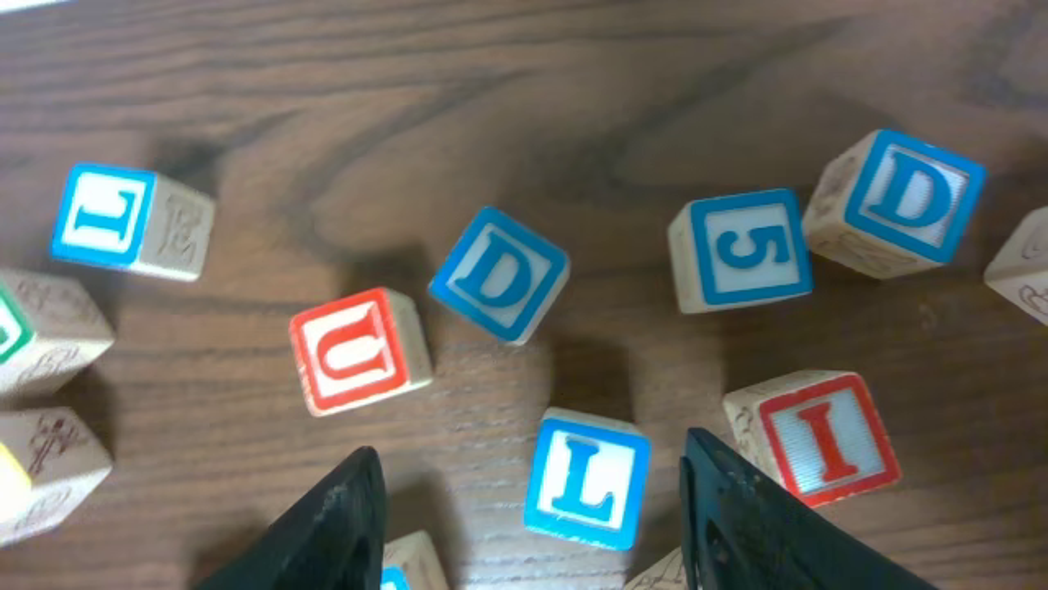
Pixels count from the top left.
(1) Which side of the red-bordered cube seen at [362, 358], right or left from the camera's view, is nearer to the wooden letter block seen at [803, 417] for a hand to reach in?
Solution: right
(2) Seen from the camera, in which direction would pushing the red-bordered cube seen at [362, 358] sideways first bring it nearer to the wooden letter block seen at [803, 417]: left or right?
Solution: right
